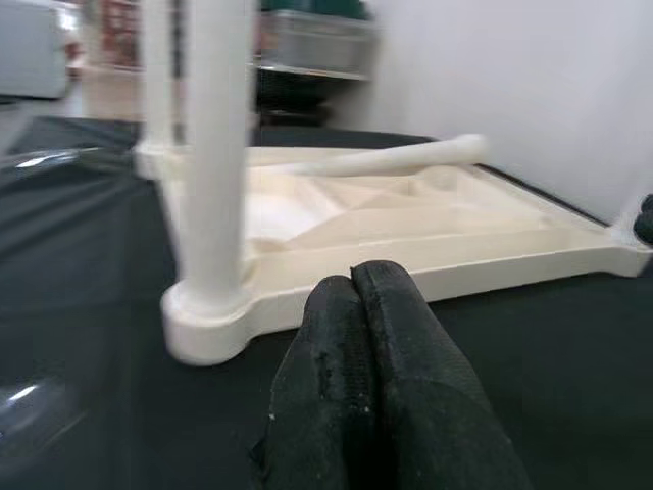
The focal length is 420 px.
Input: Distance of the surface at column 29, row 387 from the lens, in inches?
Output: About 8.7in.
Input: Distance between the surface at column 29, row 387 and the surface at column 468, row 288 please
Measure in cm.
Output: About 31.4cm.
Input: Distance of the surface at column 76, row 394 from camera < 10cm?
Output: No.
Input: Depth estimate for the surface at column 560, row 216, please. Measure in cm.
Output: About 51.3cm.
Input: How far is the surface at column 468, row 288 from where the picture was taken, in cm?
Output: About 36.2cm.
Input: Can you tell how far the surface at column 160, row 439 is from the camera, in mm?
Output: About 205mm.
